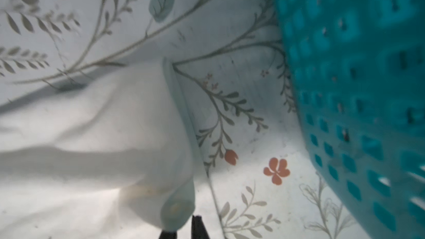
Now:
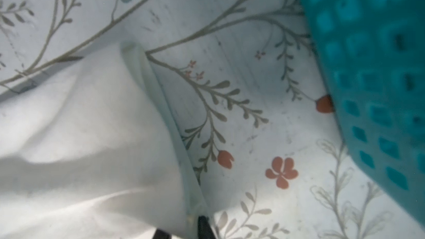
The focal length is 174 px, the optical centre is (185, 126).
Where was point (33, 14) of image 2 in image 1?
[78, 24]
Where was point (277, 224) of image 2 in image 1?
[271, 215]
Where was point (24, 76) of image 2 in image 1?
[64, 74]
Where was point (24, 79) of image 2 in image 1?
[64, 77]
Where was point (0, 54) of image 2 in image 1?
[46, 55]
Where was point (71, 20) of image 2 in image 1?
[111, 32]
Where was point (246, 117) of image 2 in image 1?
[250, 123]
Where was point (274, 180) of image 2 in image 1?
[270, 177]
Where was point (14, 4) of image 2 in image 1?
[63, 15]
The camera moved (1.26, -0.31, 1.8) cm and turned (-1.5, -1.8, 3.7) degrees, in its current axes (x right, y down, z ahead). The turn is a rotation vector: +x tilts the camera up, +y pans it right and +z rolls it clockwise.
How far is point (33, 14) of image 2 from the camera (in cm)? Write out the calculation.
In image 1: (78, 24)
Lens distortion: small, but non-square pixels can throw off triangulation
Estimated depth ≈ 9.0 cm
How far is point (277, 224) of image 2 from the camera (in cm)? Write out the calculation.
In image 1: (271, 215)
Lens distortion: small, but non-square pixels can throw off triangulation
Estimated depth ≈ 10.0 cm
